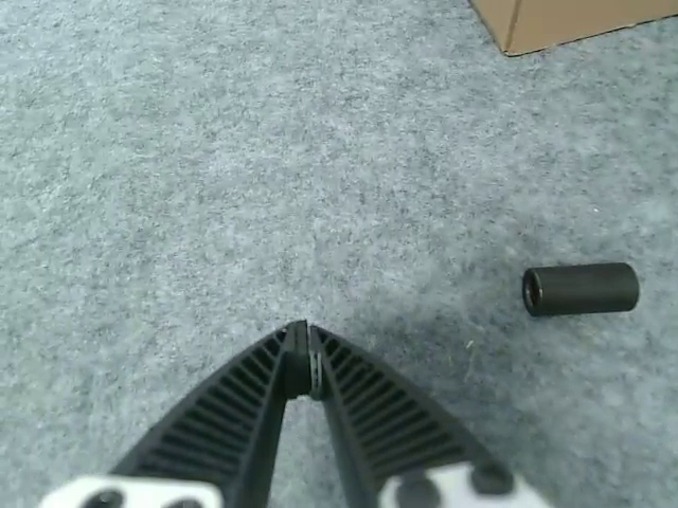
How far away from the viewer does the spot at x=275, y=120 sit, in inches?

9.5

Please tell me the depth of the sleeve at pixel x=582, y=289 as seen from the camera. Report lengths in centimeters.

16.8

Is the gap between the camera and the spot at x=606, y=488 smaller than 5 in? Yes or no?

No.

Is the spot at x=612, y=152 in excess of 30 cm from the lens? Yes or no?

No.

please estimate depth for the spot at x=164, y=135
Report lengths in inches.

9.5

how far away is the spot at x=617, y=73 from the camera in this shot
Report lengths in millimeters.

233

